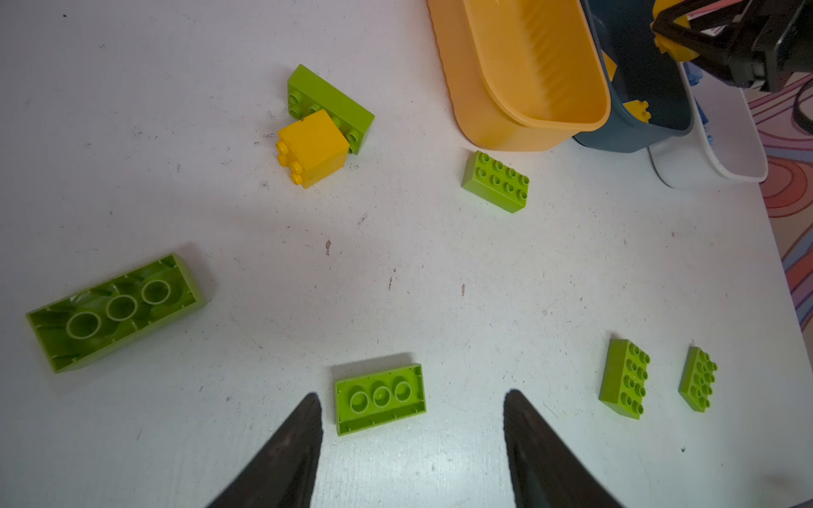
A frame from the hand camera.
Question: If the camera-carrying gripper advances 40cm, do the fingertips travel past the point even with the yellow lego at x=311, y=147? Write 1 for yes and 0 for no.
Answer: 1

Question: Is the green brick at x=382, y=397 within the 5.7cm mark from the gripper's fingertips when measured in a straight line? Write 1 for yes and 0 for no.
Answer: 0

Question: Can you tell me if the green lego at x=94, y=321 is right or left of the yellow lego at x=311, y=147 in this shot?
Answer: Left

